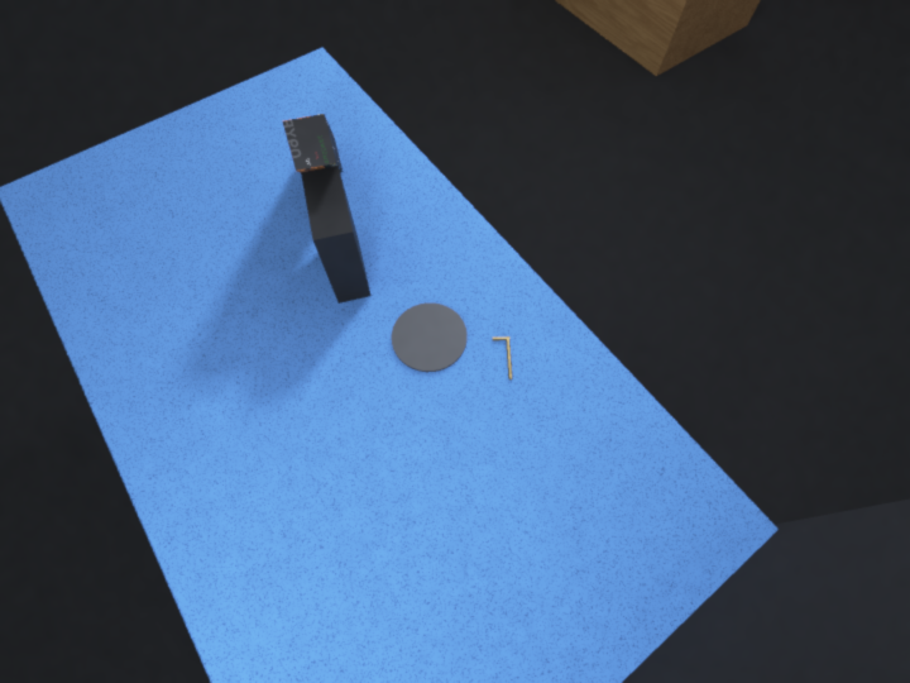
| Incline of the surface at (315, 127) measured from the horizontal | 43° |
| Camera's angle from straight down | 26° |
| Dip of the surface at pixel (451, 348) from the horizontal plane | 0° |
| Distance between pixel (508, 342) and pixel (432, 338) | 0.09 meters |
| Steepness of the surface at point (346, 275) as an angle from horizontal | 90° |
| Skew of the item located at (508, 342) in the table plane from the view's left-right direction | 89° |
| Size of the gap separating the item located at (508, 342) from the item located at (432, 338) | 0.03 meters |
